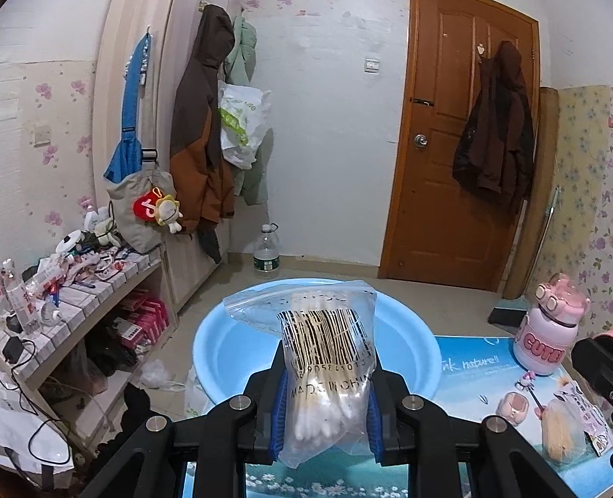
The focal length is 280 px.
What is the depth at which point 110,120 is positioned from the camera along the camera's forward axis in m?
0.86

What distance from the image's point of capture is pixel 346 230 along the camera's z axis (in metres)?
1.69

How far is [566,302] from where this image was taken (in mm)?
275

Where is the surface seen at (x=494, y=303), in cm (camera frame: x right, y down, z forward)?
(123.2, 33.6, 151.9)

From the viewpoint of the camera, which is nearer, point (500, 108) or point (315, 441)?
point (315, 441)

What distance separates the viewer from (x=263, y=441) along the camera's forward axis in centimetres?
6.0

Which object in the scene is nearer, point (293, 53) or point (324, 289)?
point (324, 289)

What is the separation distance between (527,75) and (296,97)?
1.45 metres

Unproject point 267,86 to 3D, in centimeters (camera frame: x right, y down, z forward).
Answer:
(-23.5, -94.1, 142.1)

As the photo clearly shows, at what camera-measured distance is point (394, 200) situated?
156.5 cm

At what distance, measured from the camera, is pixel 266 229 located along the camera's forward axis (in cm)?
161.5

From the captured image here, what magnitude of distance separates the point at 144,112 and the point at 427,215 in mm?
1536

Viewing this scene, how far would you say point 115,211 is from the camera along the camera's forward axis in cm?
86.6

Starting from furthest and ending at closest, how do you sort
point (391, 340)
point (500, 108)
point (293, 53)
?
point (293, 53) → point (500, 108) → point (391, 340)

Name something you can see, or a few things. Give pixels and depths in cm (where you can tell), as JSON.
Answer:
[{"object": "table", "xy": [474, 370], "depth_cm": 34.1}, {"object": "cluttered shelf", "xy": [76, 287]}, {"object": "blue basin", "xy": [236, 347], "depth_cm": 31.0}, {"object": "small pink case", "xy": [513, 407], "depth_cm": 23.7}, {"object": "packet", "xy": [593, 418]}]

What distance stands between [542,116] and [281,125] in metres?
1.60

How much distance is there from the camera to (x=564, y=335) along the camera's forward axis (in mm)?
274

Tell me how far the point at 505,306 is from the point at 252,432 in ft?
5.54
